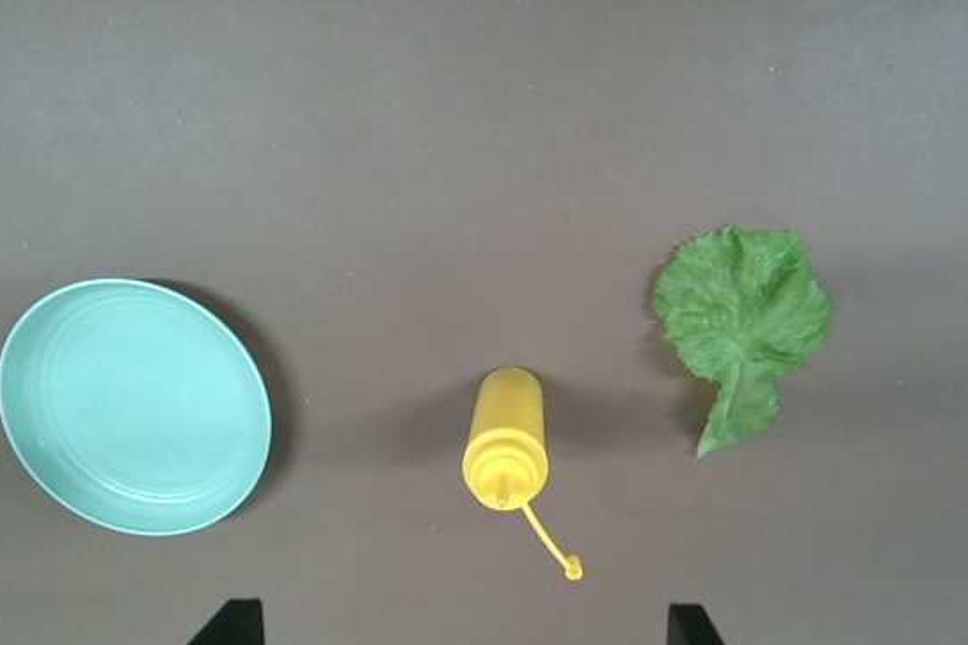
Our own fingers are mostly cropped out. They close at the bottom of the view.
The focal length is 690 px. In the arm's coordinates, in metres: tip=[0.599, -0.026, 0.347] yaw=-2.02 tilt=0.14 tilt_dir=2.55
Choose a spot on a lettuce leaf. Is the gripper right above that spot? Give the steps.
Lettuce leaf: at (745, 317)
Going straight down, the gripper lands at: (507, 330)
Gap right in the picture ≈ 0.168 m
Gap up in the picture ≈ 0.011 m
Picture right, in the arm's axes = (cos(yaw), sin(yaw)) = (cos(-2.02), sin(-2.02)) = (-0.434, -0.901)
Picture up, in the arm's axes = (-sin(yaw), cos(yaw)) = (0.901, -0.434)
Move = gap right × picture right + gap up × picture up = 0.168 × (-0.434, -0.901) + 0.011 × (0.901, -0.434) = (-0.063, -0.156) m
Target = tip + move = (0.599, -0.026) + (-0.063, -0.156) = (0.536, -0.182) m
Length of the move = √((-0.063)² + (-0.156)²) = 0.168 m
Lined up (within 0.02 m)? 0.168 ≥ 0.02, so no
